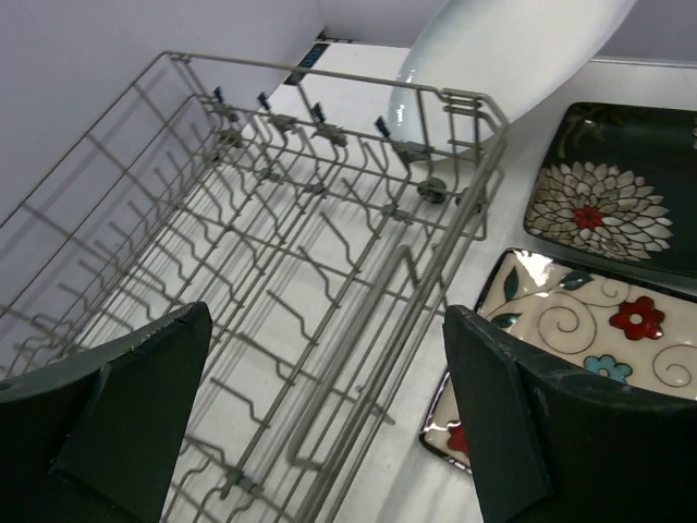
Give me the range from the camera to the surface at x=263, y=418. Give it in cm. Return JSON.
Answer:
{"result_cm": 42.7}
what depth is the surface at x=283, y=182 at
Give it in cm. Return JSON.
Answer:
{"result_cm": 57.9}
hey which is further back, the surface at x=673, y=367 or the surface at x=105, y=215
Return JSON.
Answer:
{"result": "surface at x=105, y=215"}
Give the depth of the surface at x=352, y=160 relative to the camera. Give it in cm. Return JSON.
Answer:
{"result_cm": 57.8}
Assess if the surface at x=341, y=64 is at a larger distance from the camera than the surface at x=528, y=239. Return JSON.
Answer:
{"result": true}
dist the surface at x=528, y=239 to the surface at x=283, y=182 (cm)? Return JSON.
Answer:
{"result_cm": 31.7}
